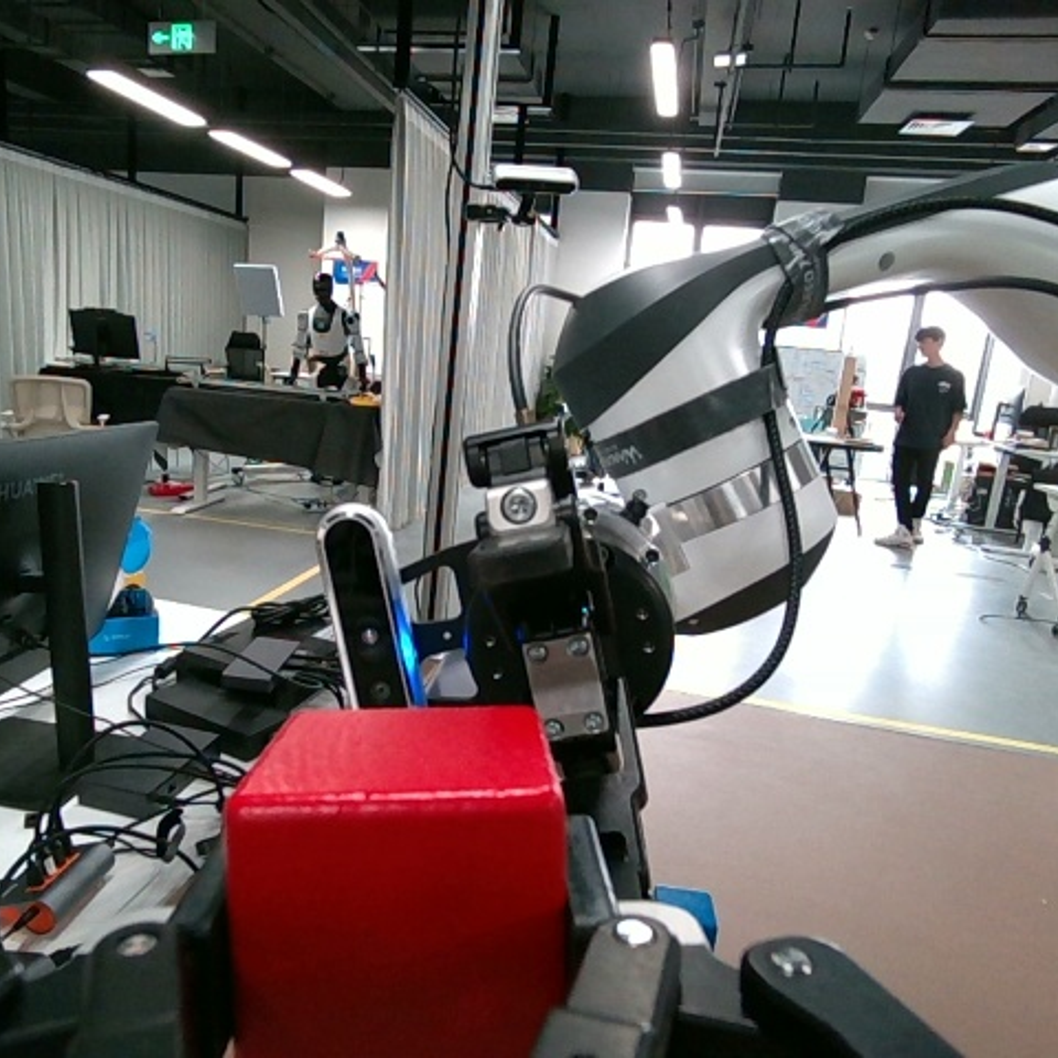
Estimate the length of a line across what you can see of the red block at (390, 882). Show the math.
Actual span ≈ 5.0 cm
Opposite edges: (228, 882), (565, 882)
Apparent span = 565 - 228 = 337 px
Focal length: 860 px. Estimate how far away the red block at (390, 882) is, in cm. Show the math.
Depth = focal length × actual span / apparent span = 860 × 5.0 / 337 = 12.8 cm
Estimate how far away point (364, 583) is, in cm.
30.6
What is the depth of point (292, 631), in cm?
130.2
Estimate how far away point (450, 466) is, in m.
1.34
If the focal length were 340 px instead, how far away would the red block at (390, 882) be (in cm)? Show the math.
Depth = focal length × actual span / apparent span = 340 × 5.0 / 337 = 5.0 cm
